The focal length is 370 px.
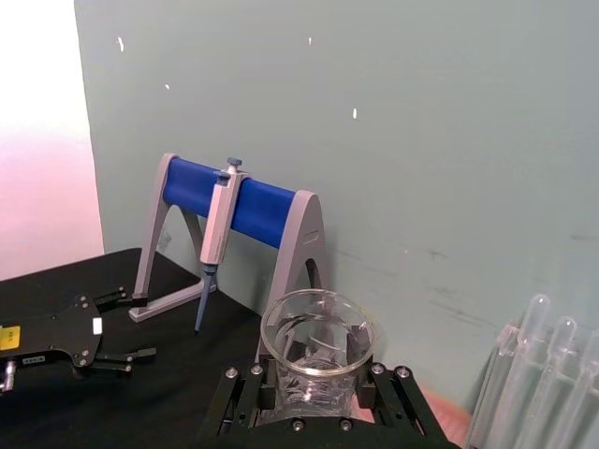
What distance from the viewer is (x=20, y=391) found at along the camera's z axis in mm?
457

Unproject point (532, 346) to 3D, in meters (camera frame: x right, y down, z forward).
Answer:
(0.227, 0.118, 0.354)

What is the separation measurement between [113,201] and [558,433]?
101.6 cm

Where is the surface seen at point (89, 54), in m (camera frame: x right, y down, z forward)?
(-0.508, -0.417, 0.893)

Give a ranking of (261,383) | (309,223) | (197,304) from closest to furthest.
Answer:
(261,383), (309,223), (197,304)

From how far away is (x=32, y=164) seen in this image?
35.76 inches

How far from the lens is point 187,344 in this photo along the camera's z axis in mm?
564

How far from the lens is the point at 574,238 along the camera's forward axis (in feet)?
1.074

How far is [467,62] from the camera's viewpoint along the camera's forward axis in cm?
35.4

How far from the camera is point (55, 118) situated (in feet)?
3.011

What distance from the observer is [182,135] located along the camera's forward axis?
0.705m

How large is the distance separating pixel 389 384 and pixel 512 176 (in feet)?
0.962

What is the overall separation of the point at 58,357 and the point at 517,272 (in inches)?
18.39

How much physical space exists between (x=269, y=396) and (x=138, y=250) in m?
0.807

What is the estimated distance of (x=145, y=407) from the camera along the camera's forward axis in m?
0.450

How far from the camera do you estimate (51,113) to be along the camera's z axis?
0.907 m

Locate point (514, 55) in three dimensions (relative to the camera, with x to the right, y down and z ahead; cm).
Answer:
(19.5, -15.2, 32.8)

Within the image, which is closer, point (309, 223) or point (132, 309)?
point (309, 223)

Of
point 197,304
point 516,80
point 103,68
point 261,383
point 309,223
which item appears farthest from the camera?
point 103,68

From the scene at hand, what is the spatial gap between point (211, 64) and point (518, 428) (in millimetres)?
652

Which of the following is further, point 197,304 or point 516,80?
point 197,304

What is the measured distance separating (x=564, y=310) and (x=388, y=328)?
0.200 metres

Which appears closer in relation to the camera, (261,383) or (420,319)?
(261,383)
